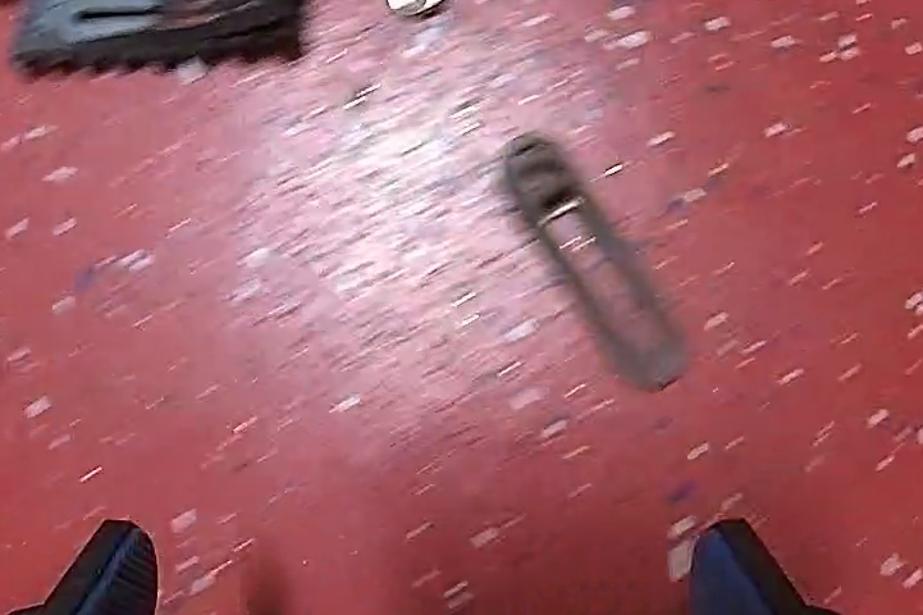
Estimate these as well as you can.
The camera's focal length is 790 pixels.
**In the real world, how wide is the long metal clip at x=597, y=264?**
0.7 inches

**Tell me how long the long metal clip at x=597, y=264 is, end to end.
1. 3.4 inches
2. 2.4 inches**
2

**how far away is the long metal clip at x=597, y=264 from the camera in this shot
1. 6.4 inches
2. 2.4 inches
3. 3.9 inches
4. 1.5 inches**
1

